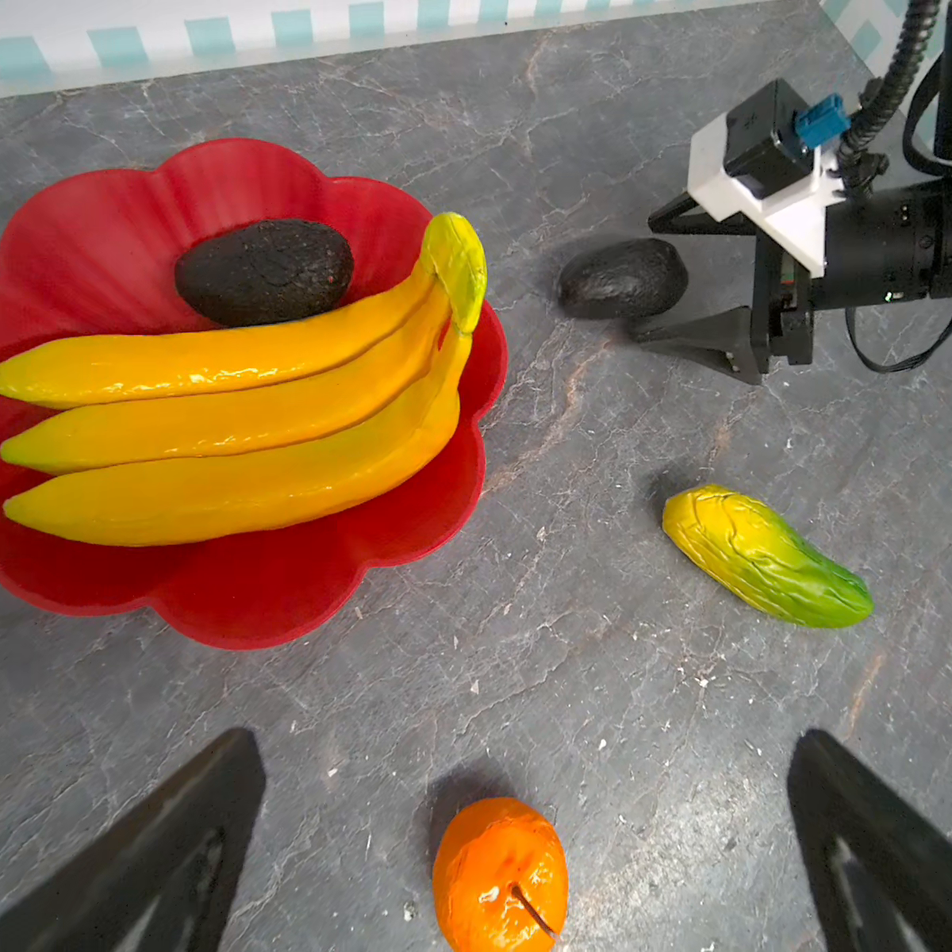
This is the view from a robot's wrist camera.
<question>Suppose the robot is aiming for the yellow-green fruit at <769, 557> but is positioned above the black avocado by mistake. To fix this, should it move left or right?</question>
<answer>right</answer>
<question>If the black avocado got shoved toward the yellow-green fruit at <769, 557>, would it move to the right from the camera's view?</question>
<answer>yes</answer>
